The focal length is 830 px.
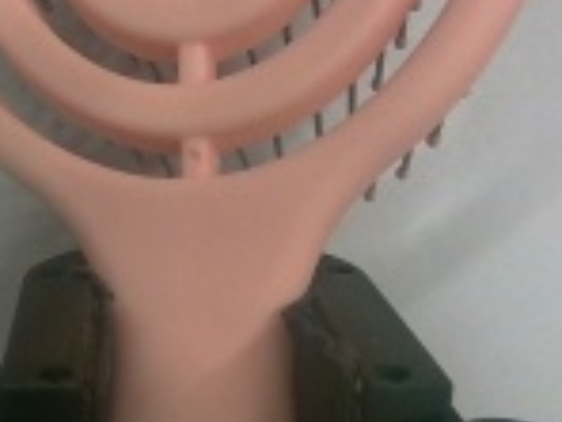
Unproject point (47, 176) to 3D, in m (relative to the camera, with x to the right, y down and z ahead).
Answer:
(-0.023, -0.003, 0.078)

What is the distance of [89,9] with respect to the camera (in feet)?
0.262

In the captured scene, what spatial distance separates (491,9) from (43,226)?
0.217ft

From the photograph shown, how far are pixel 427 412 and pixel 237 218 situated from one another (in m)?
0.024

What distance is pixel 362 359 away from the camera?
0.074m

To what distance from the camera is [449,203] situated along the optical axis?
12.6cm

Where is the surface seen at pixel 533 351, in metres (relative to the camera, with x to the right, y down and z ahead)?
(0.034, 0.020, 0.122)

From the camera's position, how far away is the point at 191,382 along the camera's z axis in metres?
0.077

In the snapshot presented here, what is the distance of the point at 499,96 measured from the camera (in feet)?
0.431

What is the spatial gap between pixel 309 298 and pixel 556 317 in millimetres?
53

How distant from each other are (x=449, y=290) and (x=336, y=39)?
0.053 m

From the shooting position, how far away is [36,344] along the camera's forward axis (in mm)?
71

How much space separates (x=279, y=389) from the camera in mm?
80

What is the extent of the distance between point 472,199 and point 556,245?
0.51 inches

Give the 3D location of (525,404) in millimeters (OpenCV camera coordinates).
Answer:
(33, 27, 120)

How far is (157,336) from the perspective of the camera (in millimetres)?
77

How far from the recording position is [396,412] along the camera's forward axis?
0.071 m

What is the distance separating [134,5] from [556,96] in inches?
2.95
